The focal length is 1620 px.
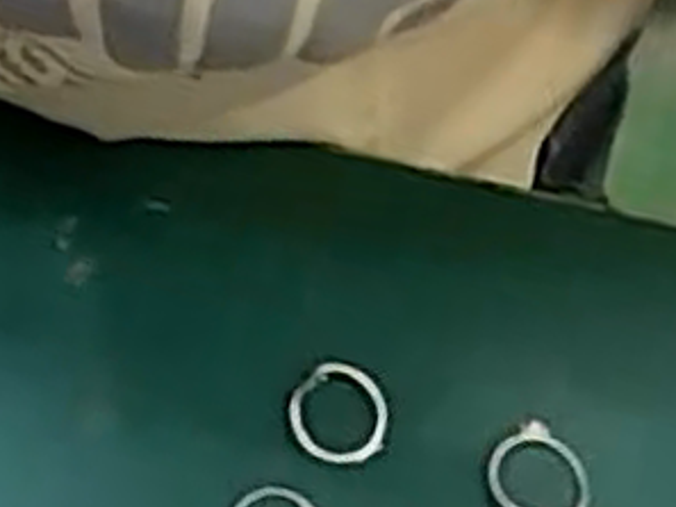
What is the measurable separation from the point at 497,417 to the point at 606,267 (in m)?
0.04

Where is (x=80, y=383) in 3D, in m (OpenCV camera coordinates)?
(-0.059, 0.030, 0.369)

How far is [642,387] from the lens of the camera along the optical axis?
1.219ft

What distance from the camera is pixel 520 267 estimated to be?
15.07 inches

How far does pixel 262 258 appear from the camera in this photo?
14.92 inches

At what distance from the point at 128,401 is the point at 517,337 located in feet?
0.29

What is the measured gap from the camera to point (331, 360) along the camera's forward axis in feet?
1.21

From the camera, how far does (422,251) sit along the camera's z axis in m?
0.38

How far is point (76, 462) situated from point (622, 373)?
12.4cm

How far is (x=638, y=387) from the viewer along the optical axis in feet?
1.22

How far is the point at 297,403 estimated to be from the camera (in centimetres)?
36.5

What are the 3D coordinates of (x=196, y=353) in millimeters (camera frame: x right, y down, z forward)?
(-32, 23, 371)

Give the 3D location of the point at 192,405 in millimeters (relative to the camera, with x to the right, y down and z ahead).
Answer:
(-33, 34, 366)

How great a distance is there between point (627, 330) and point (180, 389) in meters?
0.10

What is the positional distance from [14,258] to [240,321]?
56 mm

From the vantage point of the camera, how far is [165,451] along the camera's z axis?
0.36 m

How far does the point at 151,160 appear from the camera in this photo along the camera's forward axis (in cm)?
38.7
